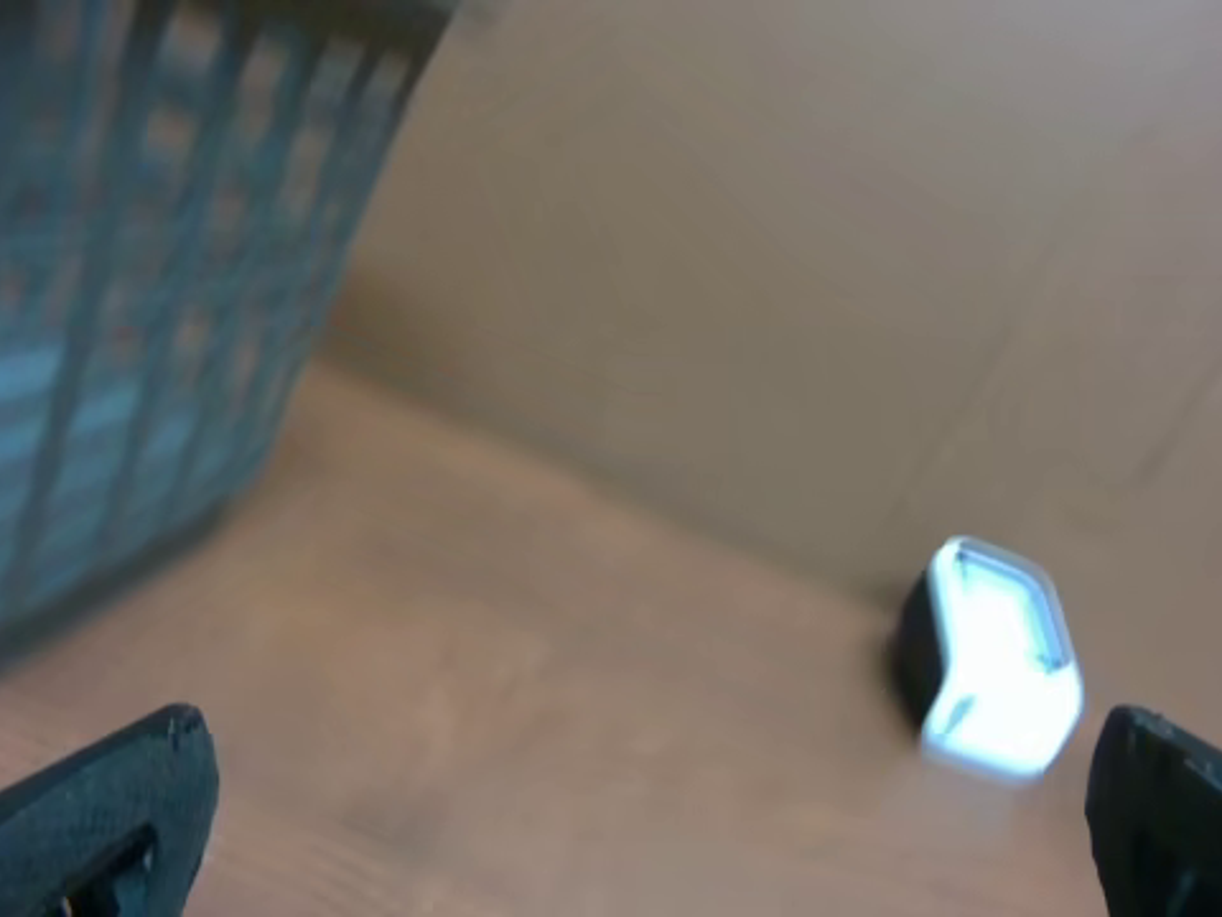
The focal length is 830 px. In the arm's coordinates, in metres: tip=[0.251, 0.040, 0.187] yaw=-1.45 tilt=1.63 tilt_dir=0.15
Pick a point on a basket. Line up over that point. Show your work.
Basket: at (52, 332)
Spot straight below the gripper: below the image
Offset right in the image: about -0.150 m
Offset up in the image: about 0.140 m
Image right, in the arm's axes = (cos(yaw), sin(yaw)) = (cos(-1.45), sin(-1.45)) = (0.121, -0.993)
Image up, in the arm's axes = (-sin(yaw), cos(yaw)) = (0.993, 0.121)
Move = offset right * image right + offset up * image up = -0.150 * (0.121, -0.993) + 0.140 * (0.993, 0.121) = (0.121, 0.166) m
Target = tip + move = (0.251, 0.040) + (0.121, 0.166) = (0.372, 0.206) m
Length of the move = sqrt(0.121^2 + 0.166^2) = 0.205 m
Already lined up (within 0.02 m)? 0.205 >= 0.02, so no
